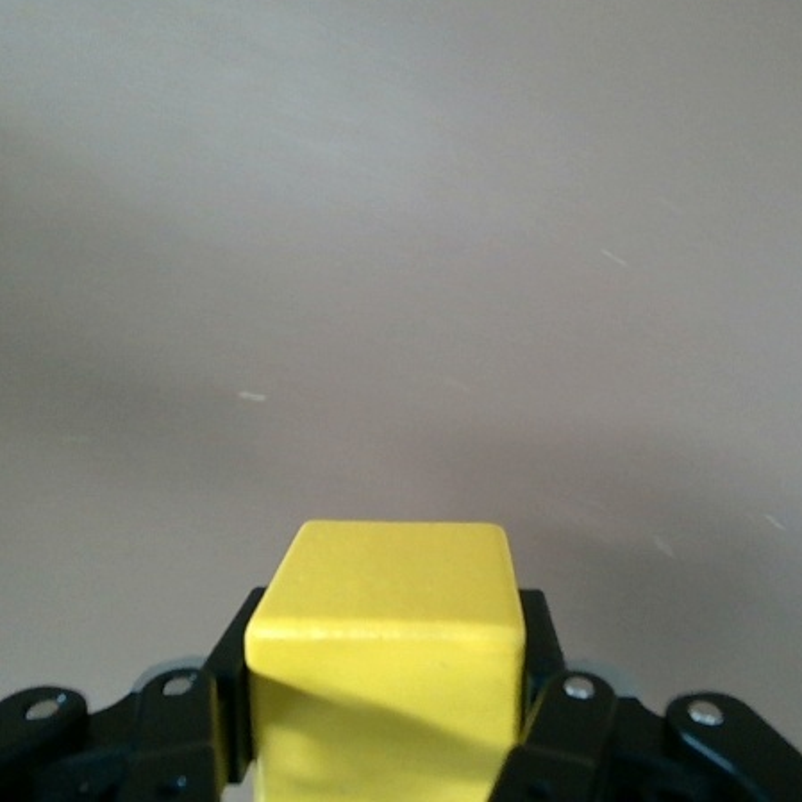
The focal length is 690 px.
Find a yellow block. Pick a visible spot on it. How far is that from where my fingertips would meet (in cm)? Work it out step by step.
Where the fingertips would meet: at (401, 627), depth ~ 16.4 cm
Yellow block: at (384, 636), depth ~ 12.1 cm
Forward = object depth - fingertip depth = 12.1 - 16.4 = -4.3 cm
Right of the fingertips ~ 0.0 cm
Down from the fingertips ~ -1.4 cm
Straight-line distance = sqrt(forward**2 + right**2 + down**2) = sqrt((-4.3)**2 + 0.0**2 + (-1.4)**2) = 4.5 cm
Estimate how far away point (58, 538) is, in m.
0.382
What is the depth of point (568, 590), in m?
0.356
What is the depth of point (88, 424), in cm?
37.1
